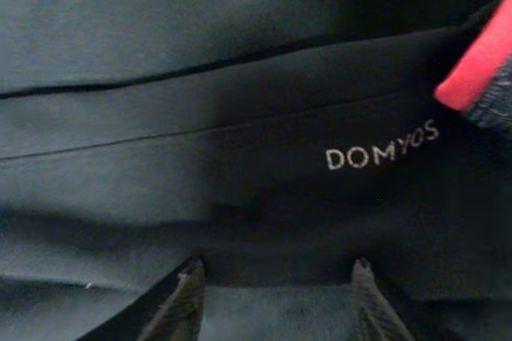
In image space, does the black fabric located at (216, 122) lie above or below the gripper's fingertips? above
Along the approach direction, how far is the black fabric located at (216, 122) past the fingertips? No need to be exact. 2 centimeters
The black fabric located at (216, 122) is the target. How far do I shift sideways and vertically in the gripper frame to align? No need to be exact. left 2 centimeters / up 4 centimeters
